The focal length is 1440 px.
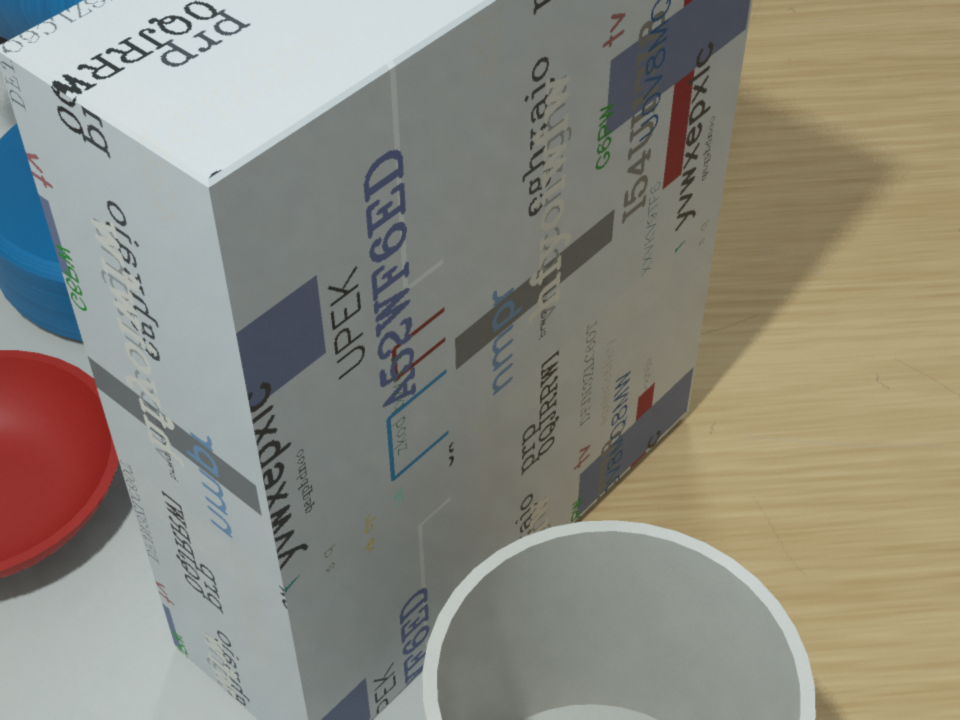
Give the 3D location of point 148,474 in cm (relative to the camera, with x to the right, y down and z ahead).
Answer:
(-7.6, 2.6, 33.2)

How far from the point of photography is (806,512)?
17.21 inches

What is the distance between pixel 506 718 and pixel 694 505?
0.098 m

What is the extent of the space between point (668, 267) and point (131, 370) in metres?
0.154

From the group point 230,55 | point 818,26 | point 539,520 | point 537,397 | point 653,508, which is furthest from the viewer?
point 818,26

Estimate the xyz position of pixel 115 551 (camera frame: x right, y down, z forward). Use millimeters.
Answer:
(-107, 56, 425)

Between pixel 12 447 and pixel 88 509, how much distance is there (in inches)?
2.13

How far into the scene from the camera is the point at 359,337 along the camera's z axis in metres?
0.287

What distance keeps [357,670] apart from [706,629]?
8.9 centimetres

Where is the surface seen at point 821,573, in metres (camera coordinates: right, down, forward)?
(0.100, 0.062, 0.422)

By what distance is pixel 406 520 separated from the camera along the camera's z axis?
344 mm

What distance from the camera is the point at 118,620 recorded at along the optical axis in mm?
409

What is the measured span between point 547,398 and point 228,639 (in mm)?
101

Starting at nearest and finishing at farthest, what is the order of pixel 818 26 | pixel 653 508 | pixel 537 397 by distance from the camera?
1. pixel 537 397
2. pixel 653 508
3. pixel 818 26

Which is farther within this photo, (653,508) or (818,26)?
(818,26)

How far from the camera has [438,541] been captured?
363 mm

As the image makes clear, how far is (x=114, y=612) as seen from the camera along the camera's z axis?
0.411m

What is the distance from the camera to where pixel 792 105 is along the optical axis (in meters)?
0.572

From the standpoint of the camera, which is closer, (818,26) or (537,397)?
(537,397)

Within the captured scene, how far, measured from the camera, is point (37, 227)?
470 millimetres

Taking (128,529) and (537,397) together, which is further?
(128,529)

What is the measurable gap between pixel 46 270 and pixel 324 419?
7.96 inches

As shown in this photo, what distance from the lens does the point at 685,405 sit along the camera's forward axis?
0.455 metres
